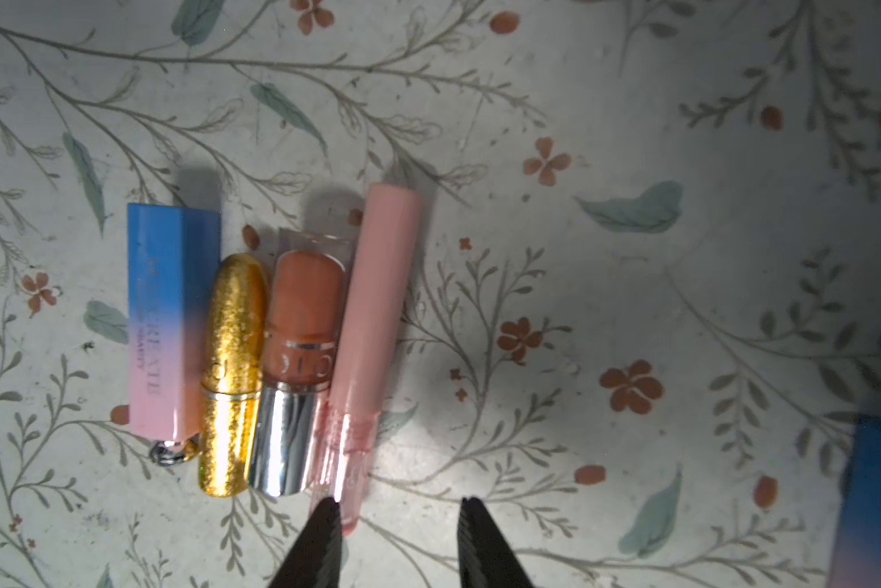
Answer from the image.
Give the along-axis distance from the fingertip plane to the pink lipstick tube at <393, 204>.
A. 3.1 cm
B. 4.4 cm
B
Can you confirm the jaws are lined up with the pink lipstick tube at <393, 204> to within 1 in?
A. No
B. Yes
A
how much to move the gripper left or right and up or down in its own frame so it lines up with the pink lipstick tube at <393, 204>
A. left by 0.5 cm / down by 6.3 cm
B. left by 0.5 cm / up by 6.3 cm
B
